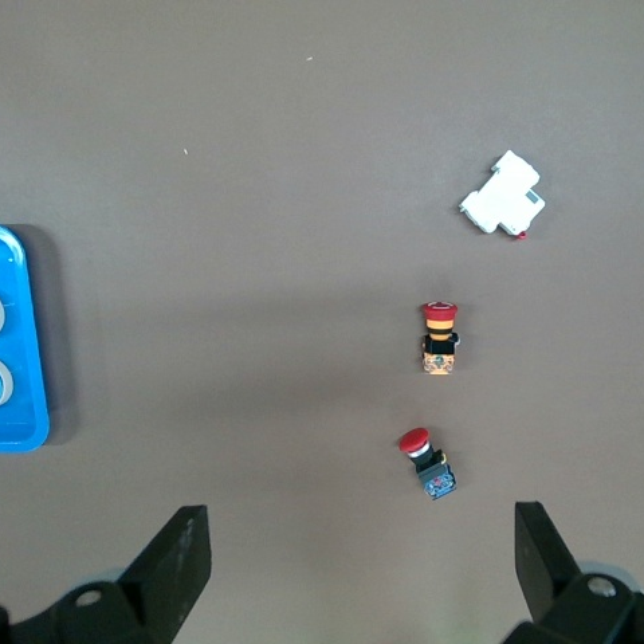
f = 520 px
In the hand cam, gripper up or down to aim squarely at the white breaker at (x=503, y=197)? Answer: Up
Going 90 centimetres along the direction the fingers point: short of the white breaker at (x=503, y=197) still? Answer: No
